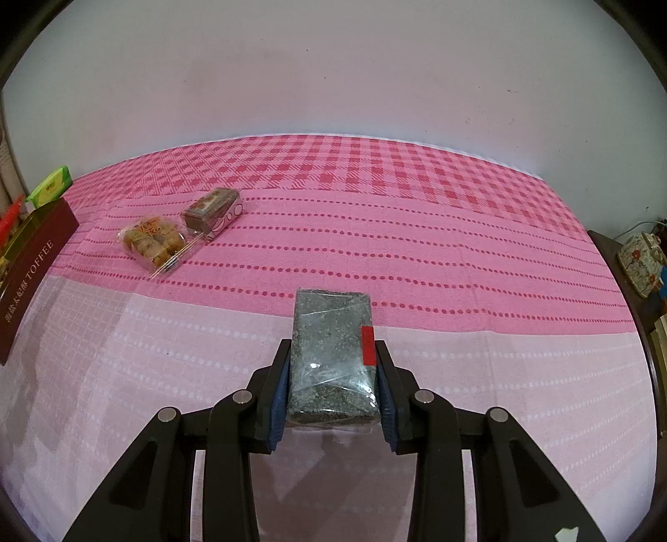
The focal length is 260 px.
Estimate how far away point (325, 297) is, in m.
0.116
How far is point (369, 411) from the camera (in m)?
0.084
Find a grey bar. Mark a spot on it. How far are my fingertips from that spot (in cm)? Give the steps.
Where the fingertips would meet: pixel (334, 354), depth ≈ 12.9 cm
Grey bar: pixel (331, 355), depth ≈ 9.8 cm
Forward = object depth - fingertip depth = 9.8 - 12.9 = -3.1 cm
Right of the fingertips ≈ -0.2 cm
Down from the fingertips ≈ -0.8 cm
Straight-line distance = √(forward² + right² + down²) = √((-3.1)² + (-0.2)² + (-0.8)²) = 3.2 cm
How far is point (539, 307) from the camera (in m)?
0.144
